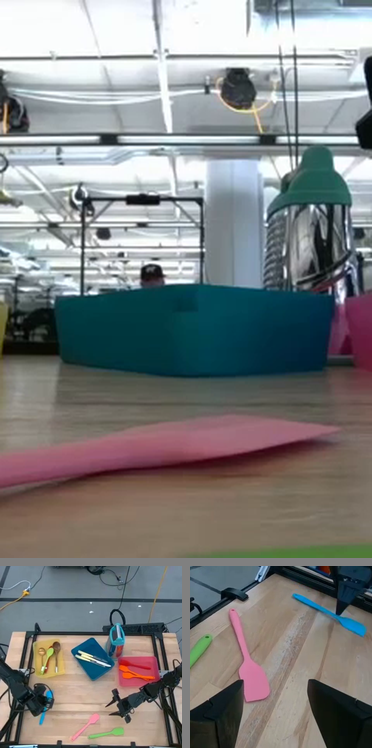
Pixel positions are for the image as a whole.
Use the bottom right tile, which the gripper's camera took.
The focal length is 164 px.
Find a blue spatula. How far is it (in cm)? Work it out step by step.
Position in the image: (330, 613)
Edges: (292, 595), (365, 632)
Apparent span = sqrt((365 - 292)**2 + (632 - 595)**2) = 82 px
True span ~ 21.1 cm
Depth = focal length * true span / apparent span = 164 * 21.1 / 82 = 42.2 cm
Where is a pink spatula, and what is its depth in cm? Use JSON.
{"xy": [247, 665], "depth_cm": 25.1}
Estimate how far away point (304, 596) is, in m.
0.473
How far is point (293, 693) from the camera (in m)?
0.238
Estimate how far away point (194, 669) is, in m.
0.230
